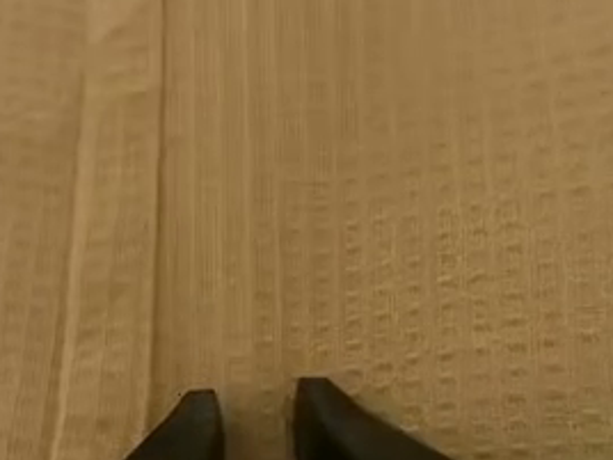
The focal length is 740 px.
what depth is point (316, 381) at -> 11 cm.
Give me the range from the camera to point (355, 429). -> 9 cm.
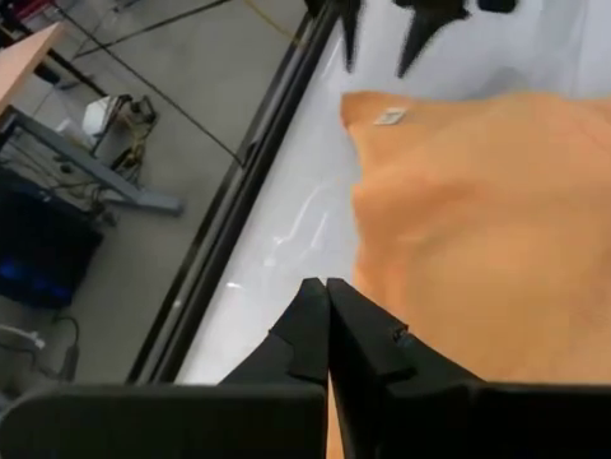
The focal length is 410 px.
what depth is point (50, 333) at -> 206 cm.
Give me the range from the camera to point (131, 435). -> 4 cm.
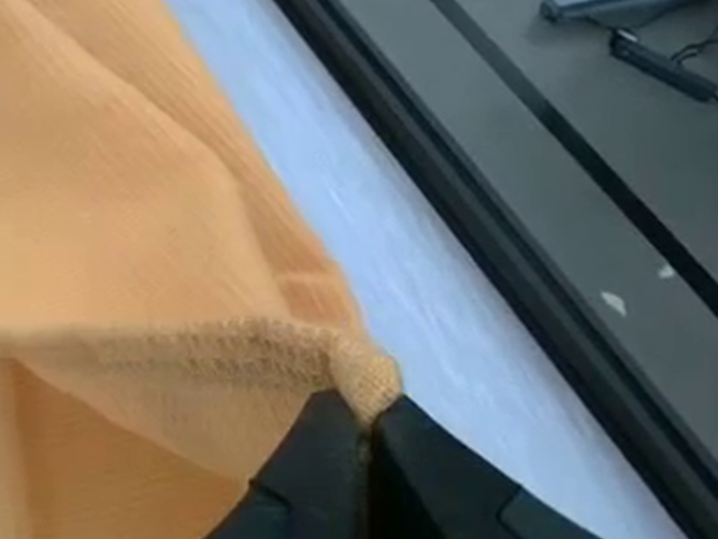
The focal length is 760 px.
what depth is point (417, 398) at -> 30 cm.
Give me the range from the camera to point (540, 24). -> 200 cm.
